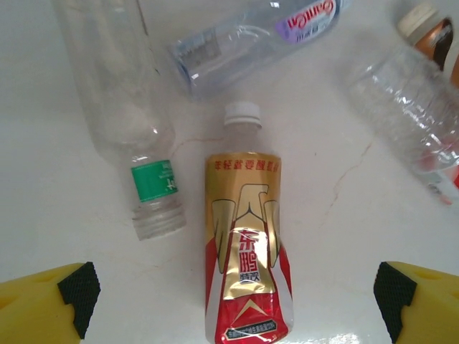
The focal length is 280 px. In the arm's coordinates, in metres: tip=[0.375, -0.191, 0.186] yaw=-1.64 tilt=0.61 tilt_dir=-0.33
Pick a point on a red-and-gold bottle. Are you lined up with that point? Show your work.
Red-and-gold bottle: pixel (245, 237)
Spot straight below the gripper: (207, 242)
Gap right in the image ≈ 0.026 m
Gap up in the image ≈ 0.004 m
Image right, in the arm's axes = (cos(yaw), sin(yaw)) = (cos(-1.64), sin(-1.64)) = (-0.069, -0.998)
Image up, in the arm's axes = (-sin(yaw), cos(yaw)) = (0.998, -0.069)
Move = gap right × image right + gap up × image up = 0.026 × (-0.069, -0.998) + 0.004 × (0.998, -0.069) = (0.002, -0.026) m
Goal = tip + move = (0.375, -0.191) + (0.002, -0.026) = (0.377, -0.217) m
Distance to move = √(0.002² + (-0.026)²) = 0.026 m
Lined up (within 0.02 m)? 0.026 ≥ 0.02, so no
